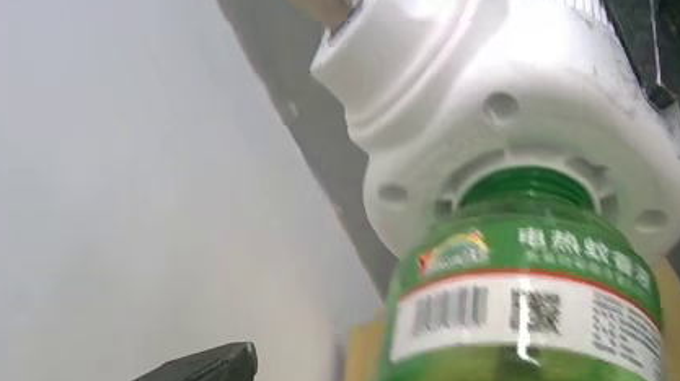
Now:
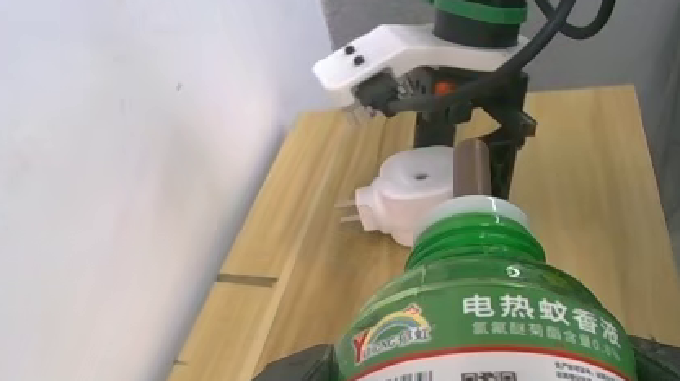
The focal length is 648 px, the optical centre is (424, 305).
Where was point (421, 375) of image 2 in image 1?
moved
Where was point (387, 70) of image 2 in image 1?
moved
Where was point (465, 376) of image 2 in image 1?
moved
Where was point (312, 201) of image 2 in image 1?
out of view
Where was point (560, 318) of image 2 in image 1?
on the gripper
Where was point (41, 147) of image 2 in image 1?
out of view
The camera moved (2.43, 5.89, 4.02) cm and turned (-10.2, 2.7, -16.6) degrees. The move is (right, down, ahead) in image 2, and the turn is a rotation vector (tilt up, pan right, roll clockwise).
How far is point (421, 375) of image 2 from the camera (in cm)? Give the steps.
Match in image 1: it moved, so can't triangulate
Estimated depth ≈ 7.2 cm
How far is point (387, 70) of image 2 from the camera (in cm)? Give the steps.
Match in image 1: it moved, so can't triangulate
Estimated depth ≈ 30.4 cm
